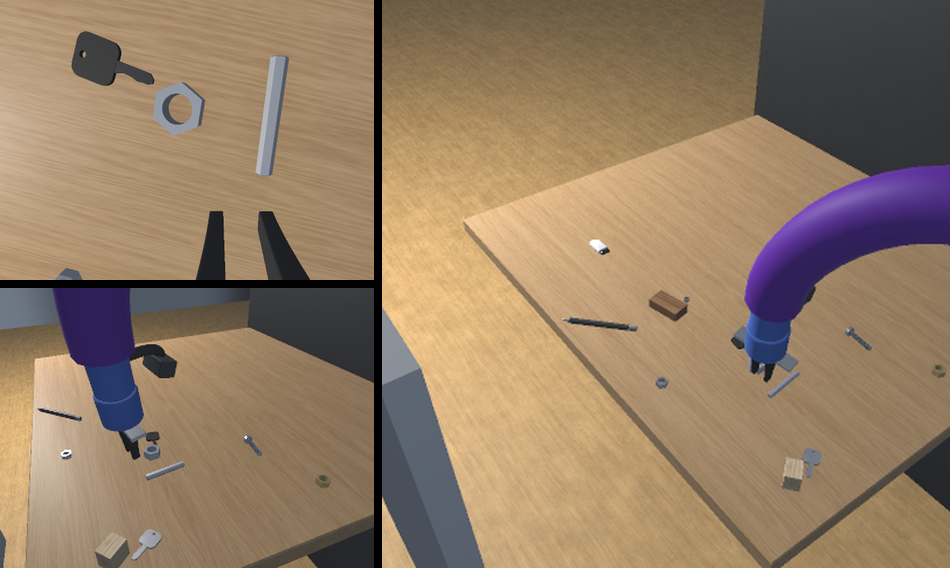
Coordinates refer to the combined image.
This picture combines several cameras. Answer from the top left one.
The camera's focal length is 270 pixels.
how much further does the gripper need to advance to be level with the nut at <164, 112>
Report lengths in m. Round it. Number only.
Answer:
0.05
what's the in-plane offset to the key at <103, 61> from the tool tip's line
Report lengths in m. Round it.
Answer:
0.08 to the left and 0.07 up
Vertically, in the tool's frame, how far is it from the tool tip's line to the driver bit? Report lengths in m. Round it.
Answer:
0.04 up
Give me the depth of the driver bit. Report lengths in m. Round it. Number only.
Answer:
0.15
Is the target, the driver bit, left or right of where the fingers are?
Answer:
right
